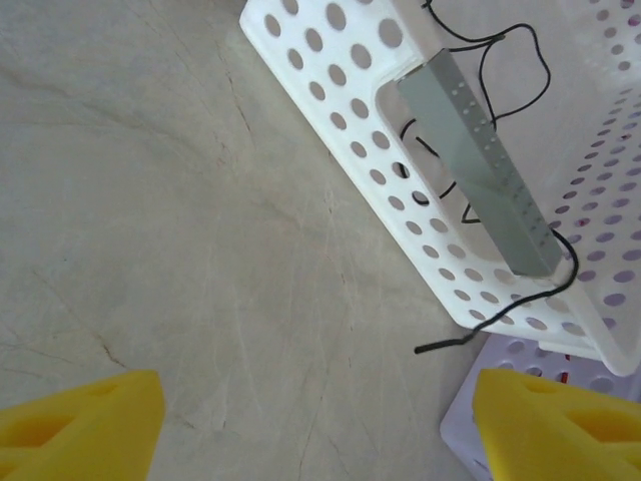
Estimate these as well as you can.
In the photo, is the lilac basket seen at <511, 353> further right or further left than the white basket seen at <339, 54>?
right
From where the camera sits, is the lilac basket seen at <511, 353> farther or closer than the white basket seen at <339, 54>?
farther
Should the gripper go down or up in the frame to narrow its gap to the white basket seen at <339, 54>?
up
